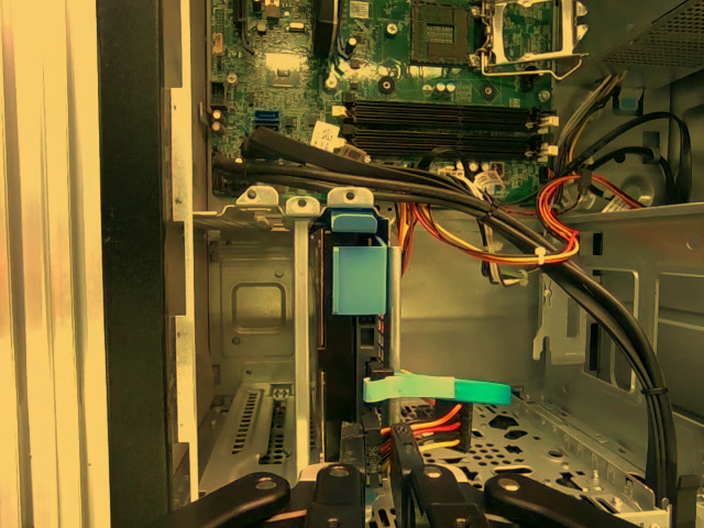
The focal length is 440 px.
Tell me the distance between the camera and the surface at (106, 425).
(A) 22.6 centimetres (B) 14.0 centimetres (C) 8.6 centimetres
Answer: (B)
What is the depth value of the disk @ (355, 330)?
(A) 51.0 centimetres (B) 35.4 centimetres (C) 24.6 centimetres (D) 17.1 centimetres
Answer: (D)
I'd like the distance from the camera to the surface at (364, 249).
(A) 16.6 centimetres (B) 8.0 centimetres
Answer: (A)
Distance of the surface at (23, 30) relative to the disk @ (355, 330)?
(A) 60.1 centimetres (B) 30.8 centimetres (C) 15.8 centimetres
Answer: (B)
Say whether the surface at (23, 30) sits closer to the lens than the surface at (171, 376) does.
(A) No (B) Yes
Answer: (A)
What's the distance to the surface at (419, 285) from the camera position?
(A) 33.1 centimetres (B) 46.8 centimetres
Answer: (A)
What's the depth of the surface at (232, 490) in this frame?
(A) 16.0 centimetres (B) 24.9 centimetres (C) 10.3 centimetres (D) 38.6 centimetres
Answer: (C)
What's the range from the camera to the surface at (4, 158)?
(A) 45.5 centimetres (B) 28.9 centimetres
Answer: (B)
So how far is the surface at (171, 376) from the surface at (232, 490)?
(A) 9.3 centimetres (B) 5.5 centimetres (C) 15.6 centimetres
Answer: (B)
